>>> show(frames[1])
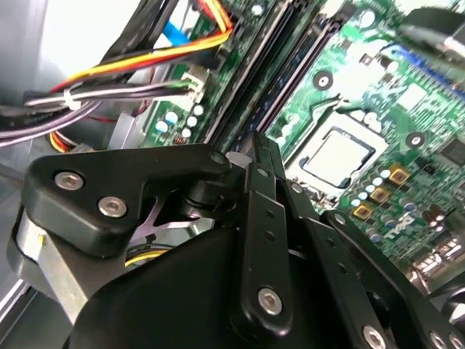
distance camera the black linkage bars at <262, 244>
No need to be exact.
The black linkage bars at <262, 244> sit 80 mm from the camera.

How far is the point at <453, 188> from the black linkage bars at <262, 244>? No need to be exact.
The point at <453, 188> and the black linkage bars at <262, 244> are 203 mm apart.

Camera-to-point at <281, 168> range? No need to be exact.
The estimated depth of the point at <281, 168> from the camera is 147 mm.

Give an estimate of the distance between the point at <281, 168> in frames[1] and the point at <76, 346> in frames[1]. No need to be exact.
Straight-line distance, the point at <281, 168> in frames[1] to the point at <76, 346> in frames[1]: 113 mm.

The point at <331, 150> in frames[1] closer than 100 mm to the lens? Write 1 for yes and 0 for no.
0

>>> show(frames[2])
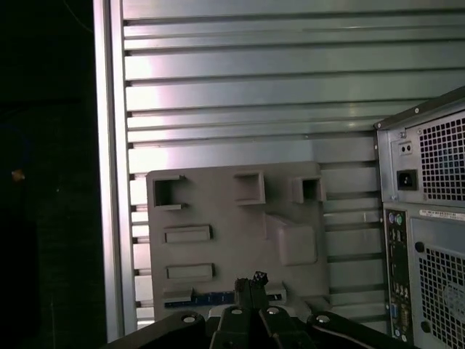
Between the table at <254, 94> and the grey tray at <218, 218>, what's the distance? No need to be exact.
Measured in 3D, the distance from the table at <254, 94> to the grey tray at <218, 218> is 163 mm.

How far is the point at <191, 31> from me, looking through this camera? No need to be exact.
Seen from the camera, the point at <191, 31> lies at a depth of 370 mm.

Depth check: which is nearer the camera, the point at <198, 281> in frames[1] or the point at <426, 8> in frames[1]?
The nearer to the camera, of the point at <198, 281> in frames[1] and the point at <426, 8> in frames[1], is the point at <198, 281> in frames[1].

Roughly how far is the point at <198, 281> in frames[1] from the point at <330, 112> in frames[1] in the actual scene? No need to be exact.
A string stretched from the point at <198, 281> in frames[1] to the point at <330, 112> in frames[1] would measure 152 mm.

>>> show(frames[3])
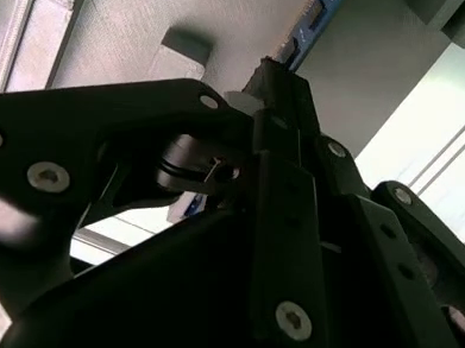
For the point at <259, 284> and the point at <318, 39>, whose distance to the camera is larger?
In this photo, of the point at <259, 284> and the point at <318, 39>, the more distant one is the point at <318, 39>.

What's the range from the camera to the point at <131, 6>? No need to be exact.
The camera's distance to the point at <131, 6> comes out to 158 mm.

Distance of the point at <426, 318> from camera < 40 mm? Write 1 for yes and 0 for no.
0

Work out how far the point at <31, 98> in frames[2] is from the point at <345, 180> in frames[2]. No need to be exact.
The 3D distance between the point at <31, 98> in frames[2] and the point at <345, 180> in frames[2] comes to 1313 mm.

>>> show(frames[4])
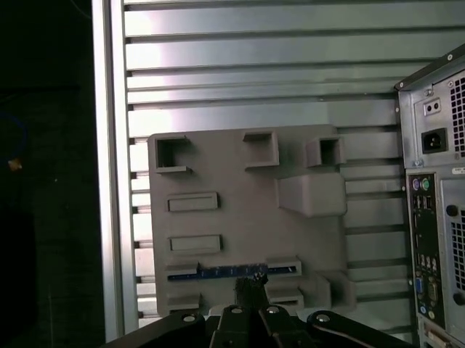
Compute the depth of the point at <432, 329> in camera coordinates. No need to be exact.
The distance from the camera to the point at <432, 329> is 299 mm.

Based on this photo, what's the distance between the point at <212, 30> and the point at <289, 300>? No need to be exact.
distance from the point at <212, 30> to the point at <289, 300> is roughly 316 mm

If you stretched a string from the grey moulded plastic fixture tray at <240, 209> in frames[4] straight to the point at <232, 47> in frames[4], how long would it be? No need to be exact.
The distance of the grey moulded plastic fixture tray at <240, 209> in frames[4] from the point at <232, 47> in frames[4] is about 191 mm.

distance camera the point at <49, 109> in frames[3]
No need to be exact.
In camera coordinates, the point at <49, 109> in frames[3] has a depth of 90 mm.

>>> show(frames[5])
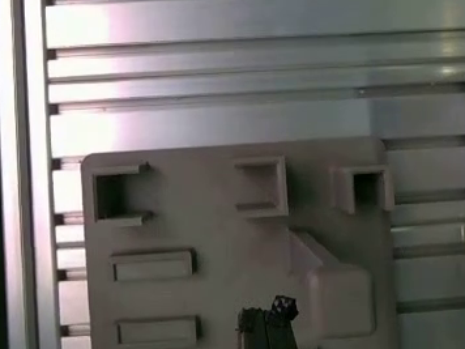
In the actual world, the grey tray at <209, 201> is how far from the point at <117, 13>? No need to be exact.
A straight line from the grey tray at <209, 201> to the point at <117, 13> would be 152 mm long.

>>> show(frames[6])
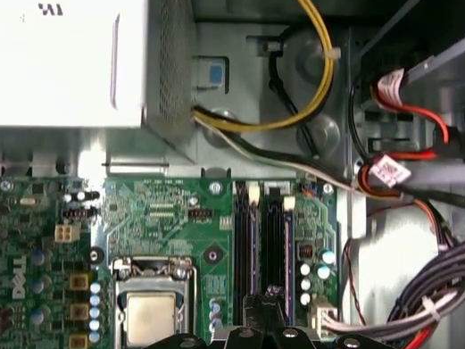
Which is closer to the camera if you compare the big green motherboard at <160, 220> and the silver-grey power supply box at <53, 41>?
Of the big green motherboard at <160, 220> and the silver-grey power supply box at <53, 41>, the lower depth value goes to the silver-grey power supply box.

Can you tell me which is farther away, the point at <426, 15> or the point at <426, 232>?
In terms of distance to the camera, between the point at <426, 15> and the point at <426, 232> the larger belongs to the point at <426, 232>.

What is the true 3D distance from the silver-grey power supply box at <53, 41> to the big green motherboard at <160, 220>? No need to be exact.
The silver-grey power supply box at <53, 41> and the big green motherboard at <160, 220> are 154 mm apart.

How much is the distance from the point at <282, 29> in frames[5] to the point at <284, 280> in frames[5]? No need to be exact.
Straight-line distance, the point at <282, 29> in frames[5] to the point at <284, 280> in frames[5]: 180 mm.

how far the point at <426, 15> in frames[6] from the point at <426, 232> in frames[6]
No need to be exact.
The segment joining the point at <426, 15> in frames[6] and the point at <426, 232> in frames[6] has a length of 153 mm.

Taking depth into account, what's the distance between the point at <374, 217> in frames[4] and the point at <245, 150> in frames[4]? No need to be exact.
The distance separating the point at <374, 217> in frames[4] and the point at <245, 150> in frames[4] is roughly 171 mm.

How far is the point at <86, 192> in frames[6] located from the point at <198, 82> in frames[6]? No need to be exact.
As the crow flies, the point at <86, 192> in frames[6] to the point at <198, 82> in frames[6] is 104 mm.

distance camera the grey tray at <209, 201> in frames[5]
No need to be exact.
The camera is separated from the grey tray at <209, 201> in frames[5] by 370 mm.

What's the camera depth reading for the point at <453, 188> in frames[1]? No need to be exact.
From where the picture was taken, the point at <453, 188> in frames[1] is about 217 mm away.

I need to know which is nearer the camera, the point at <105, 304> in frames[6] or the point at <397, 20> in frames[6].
Checking the point at <105, 304> in frames[6] against the point at <397, 20> in frames[6], the one with less depth is the point at <397, 20> in frames[6].

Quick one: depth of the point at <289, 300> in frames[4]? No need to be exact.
From the look of it, the point at <289, 300> in frames[4] is 300 mm from the camera.

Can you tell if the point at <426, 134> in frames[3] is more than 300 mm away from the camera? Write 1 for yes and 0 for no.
0

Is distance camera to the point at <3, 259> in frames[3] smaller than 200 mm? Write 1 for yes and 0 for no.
1

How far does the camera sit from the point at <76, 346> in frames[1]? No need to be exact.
Relative to the camera, the point at <76, 346> in frames[1] sits at a depth of 50 mm.

